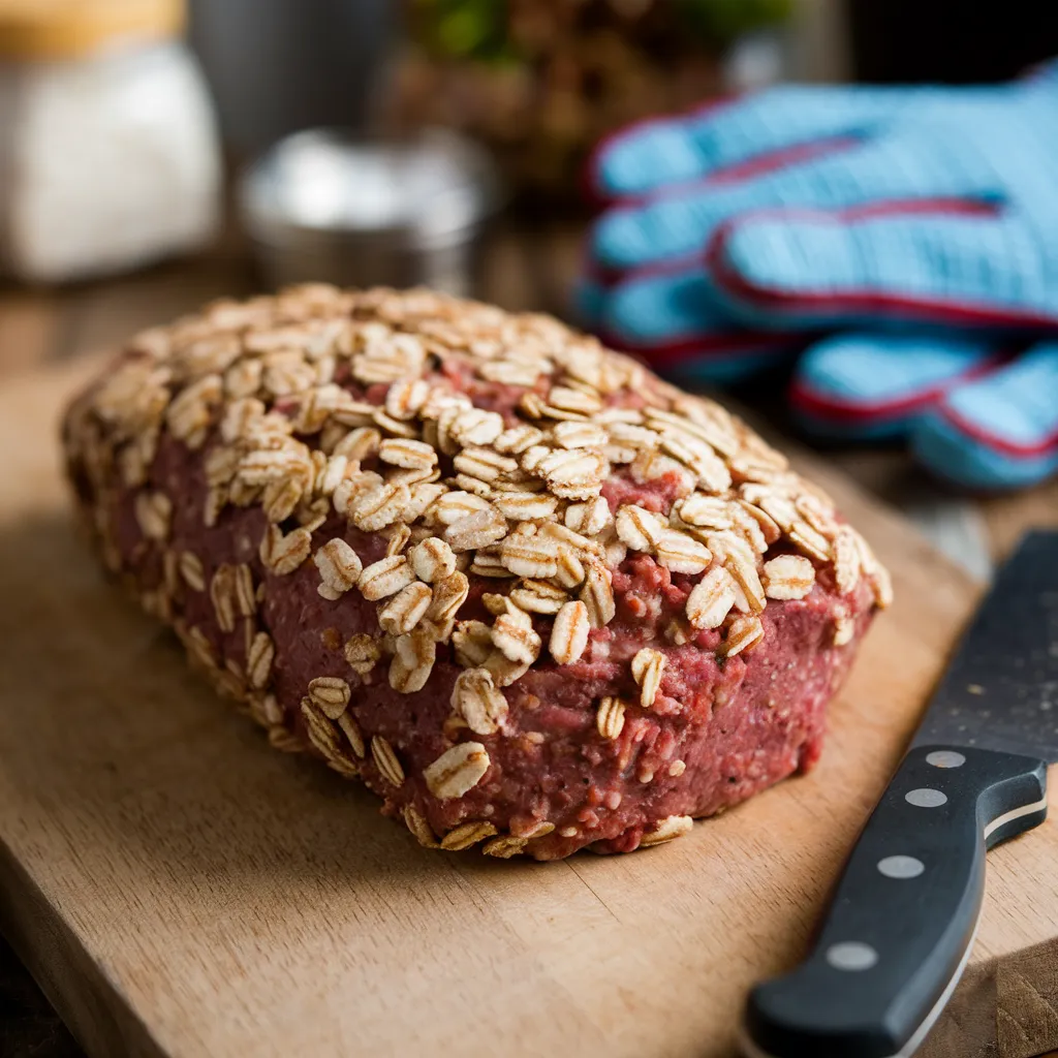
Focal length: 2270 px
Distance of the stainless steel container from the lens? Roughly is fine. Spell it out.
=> Seven hundred twenty-nine millimetres
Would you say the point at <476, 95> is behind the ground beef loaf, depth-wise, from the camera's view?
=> Yes
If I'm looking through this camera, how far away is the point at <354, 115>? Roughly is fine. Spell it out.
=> Eight hundred eighty-six millimetres
